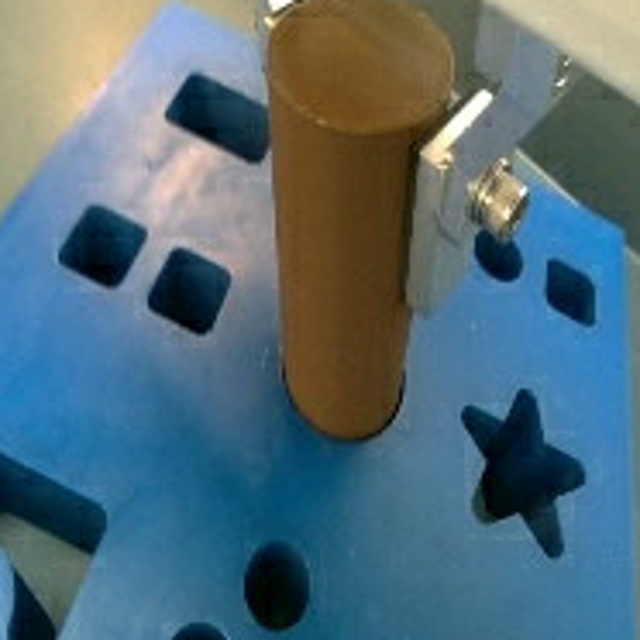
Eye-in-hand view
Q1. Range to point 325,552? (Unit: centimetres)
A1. 15.5 cm

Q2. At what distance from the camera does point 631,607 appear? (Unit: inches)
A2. 6.5 in

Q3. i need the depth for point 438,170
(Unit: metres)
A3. 0.103 m

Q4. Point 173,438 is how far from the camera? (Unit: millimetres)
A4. 162 mm

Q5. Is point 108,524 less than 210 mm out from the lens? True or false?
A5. true

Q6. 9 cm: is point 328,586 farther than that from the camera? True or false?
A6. true

